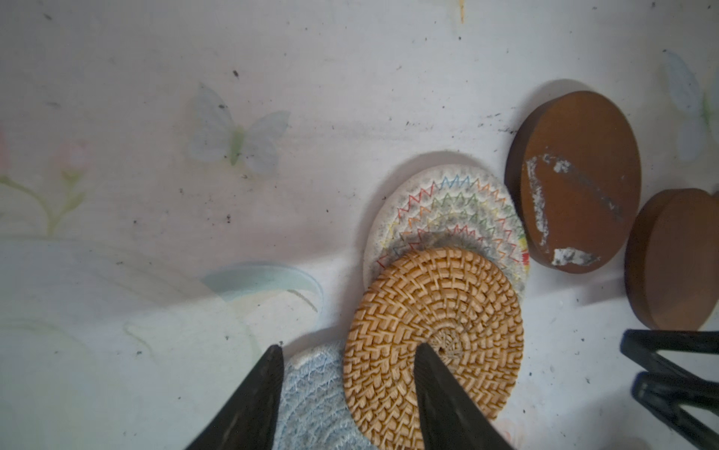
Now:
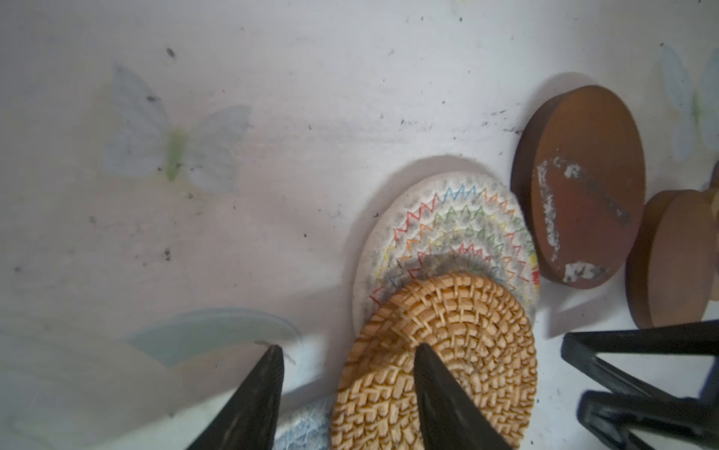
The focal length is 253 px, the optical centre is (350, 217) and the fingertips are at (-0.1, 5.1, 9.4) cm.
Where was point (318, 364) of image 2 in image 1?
[334, 313]
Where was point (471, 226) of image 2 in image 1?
[465, 210]
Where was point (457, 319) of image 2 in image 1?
[449, 285]
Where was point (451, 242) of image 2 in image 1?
[447, 222]
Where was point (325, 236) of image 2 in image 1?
[342, 212]
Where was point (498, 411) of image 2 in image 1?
[486, 369]
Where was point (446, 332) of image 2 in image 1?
[440, 294]
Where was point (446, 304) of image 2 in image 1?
[440, 271]
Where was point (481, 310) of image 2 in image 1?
[471, 279]
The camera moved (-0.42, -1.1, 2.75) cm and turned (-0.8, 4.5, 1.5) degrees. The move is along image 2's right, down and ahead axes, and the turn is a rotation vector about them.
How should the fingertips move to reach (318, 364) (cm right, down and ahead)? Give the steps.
Match in image 1: (334, 313)
Lens distortion: small
With the camera's turn undone = (334, 313) rotated by (0.8, -4.5, -1.5) degrees = (317, 310)
Parallax in y = 310 - 364 = -54 px
Pixels from centre = 310 - 217 = 93 px
Depth = (focal length * move down - pixels from centre * move ahead) / parallax = (253 * (-1.1) - 93 * 2.75) / (-54) = (-278.3 - 255.75) / (-54) = -534.05 / (-54) = 9.9 cm
Right of the camera ≈ -1.3 cm
Down from the camera ≈ 5.4 cm
From the fingertips = (right, down, depth) - fingertips = (-1.3, 5.4, 9.9) - (-0.1, 5.1, 9.4) = (-1.2, 0.3, 0.5) cm
Would the fingertips close on that exact spot? yes
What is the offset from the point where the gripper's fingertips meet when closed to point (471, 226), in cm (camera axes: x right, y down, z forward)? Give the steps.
Match in image 1: (465, 210)
Lens distortion: small
With the camera's turn undone = (465, 210) rotated by (0.8, -4.5, -1.5) degrees = (442, 204)
Parallax in x = 442 - 471 = -29 px
Pixels from centre = 442 - 350 = 92 px
Depth = (focal length * move right - pixels from centre * move ahead) / parallax = (253 * (-0.42) - 92 * 2.75) / (-29) = (-106.26 - 253) / (-29) = -359.26 / (-29) = 12.4 cm
Right of the camera = (x - centre x) * depth / focal length = (471 - 350) * 12.4 / 253 = 5.9 cm
Down from the camera = (y - centre y) * depth / focal length = (226 - 217) * 12.4 / 253 = 0.4 cm
From the fingertips = (right, down, depth) - fingertips = (5.9, 0.4, 12.4) - (-0.1, 5.1, 9.4) = (6.0, -4.7, 3.0) cm
Would the fingertips close on that exact spot? no
